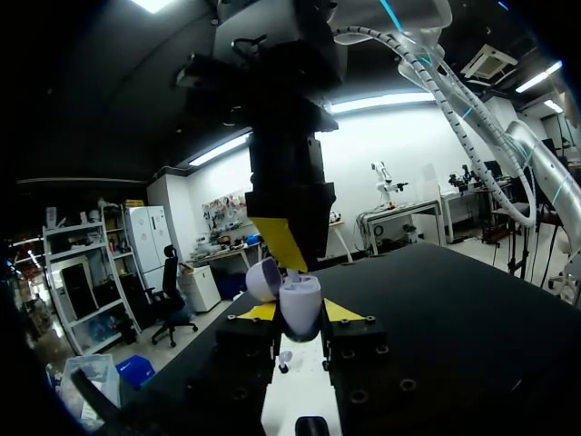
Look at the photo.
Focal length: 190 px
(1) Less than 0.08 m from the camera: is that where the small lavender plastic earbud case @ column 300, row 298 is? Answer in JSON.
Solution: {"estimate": false}
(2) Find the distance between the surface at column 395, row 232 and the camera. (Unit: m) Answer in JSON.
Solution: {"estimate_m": 2.86}
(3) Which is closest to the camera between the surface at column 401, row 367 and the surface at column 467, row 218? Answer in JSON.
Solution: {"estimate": "surface at column 401, row 367"}
